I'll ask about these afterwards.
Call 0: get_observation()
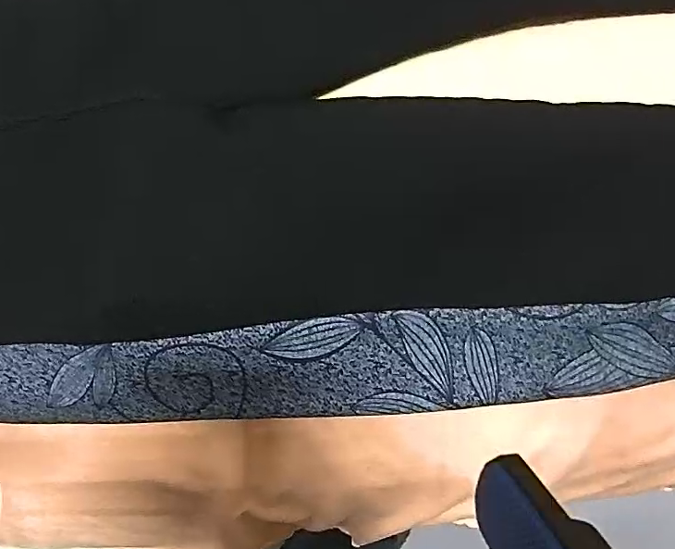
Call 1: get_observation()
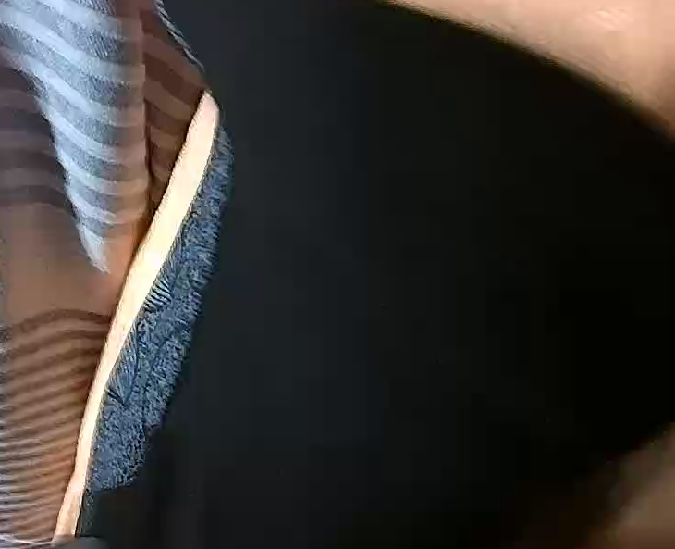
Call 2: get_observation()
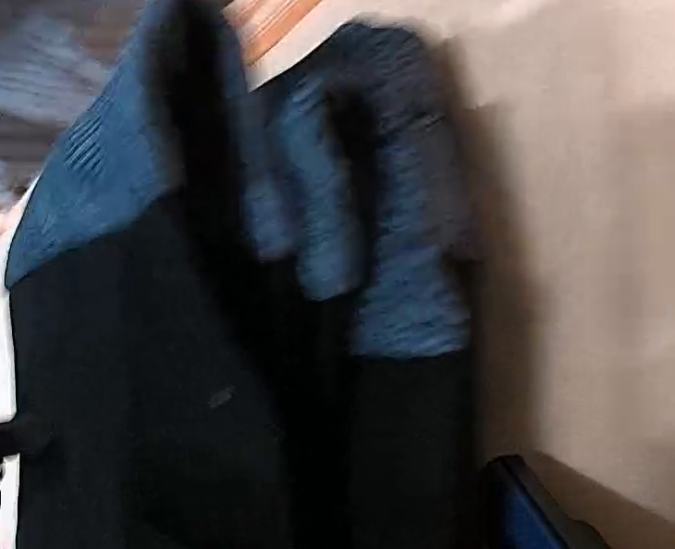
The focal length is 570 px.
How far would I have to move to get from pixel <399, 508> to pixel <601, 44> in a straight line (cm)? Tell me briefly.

That's roughly 9.4 cm.

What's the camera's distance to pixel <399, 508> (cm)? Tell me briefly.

Pixel <399, 508> sits about 9.5 cm away.

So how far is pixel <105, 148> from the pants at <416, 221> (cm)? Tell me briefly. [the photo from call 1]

Looks like 13.6 cm.

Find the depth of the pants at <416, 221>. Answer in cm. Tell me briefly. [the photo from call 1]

Roughly 10.1 cm.

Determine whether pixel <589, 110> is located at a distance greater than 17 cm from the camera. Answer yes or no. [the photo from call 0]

Yes.

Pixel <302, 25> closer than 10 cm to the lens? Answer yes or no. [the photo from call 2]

No.

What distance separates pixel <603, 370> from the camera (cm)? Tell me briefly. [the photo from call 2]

I'd say 9.8 cm.

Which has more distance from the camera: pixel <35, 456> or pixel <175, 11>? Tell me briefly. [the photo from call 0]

Pixel <175, 11> sits farther back.

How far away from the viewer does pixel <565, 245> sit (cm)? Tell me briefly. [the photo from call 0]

Looks like 29.8 cm.

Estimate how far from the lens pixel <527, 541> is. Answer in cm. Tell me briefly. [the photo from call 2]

Close to 9.0 cm.

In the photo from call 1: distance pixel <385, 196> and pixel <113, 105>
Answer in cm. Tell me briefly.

approx 12.1 cm

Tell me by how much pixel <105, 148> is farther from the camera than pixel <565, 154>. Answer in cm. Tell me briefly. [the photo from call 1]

by 10.2 cm

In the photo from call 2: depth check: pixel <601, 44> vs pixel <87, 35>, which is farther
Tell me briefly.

Pixel <87, 35> lies farther out.

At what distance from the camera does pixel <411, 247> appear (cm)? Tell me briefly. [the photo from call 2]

The depth is 9.8 cm.

